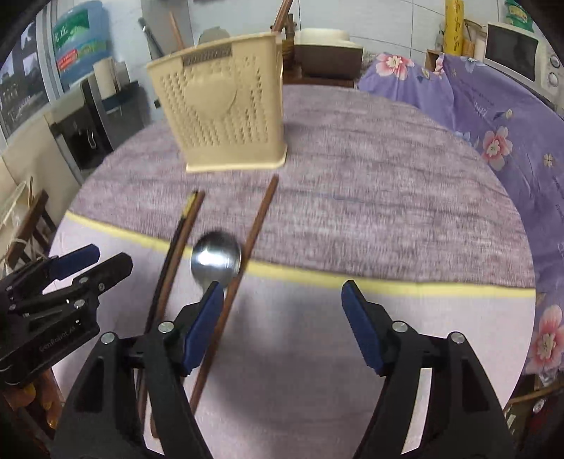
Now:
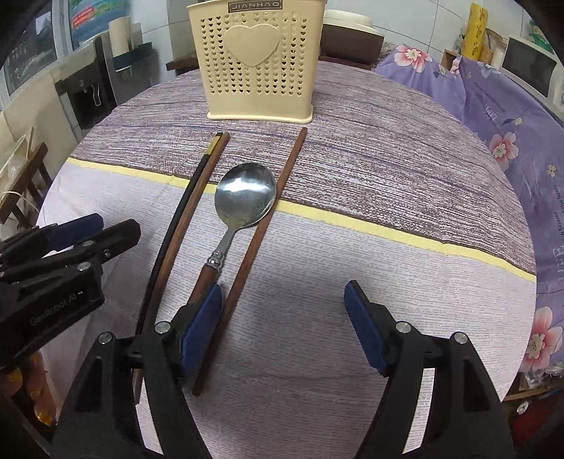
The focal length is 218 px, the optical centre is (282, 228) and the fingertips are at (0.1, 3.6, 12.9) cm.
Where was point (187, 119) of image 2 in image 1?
[168, 174]
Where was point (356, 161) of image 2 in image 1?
[327, 206]
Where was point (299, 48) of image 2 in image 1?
[257, 94]
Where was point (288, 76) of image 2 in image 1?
[252, 123]
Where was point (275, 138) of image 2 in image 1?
[247, 191]
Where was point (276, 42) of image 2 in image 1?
[234, 92]
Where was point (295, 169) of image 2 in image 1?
[265, 225]
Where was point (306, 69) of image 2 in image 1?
[268, 114]
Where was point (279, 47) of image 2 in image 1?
[238, 97]
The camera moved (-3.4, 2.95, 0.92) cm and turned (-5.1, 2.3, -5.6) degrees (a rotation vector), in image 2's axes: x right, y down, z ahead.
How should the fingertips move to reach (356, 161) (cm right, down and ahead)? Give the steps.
Match in image 1: (327, 206)
Lens distortion: too large to triangulate
Depth ≈ 19.7 cm
Right of the camera ≈ 7.3 cm
Down from the camera ≈ -6.5 cm
From the fingertips = (right, down, depth) − fingertips = (7.3, -6.5, 19.7) − (0.1, 3.6, 12.9) = (7.2, -10.1, 6.8) cm
Would closing now pinch that exact spot? no
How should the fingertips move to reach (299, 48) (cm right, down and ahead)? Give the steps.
Match in image 1: (257, 94)
Lens distortion: too large to triangulate
Depth ≈ 15.8 cm
Right of the camera ≈ 1.7 cm
Down from the camera ≈ -17.6 cm
From the fingertips = (right, down, depth) − fingertips = (1.7, -17.6, 15.8) − (0.1, 3.6, 12.9) = (1.6, -21.2, 2.9) cm
Would closing now pinch that exact spot? no
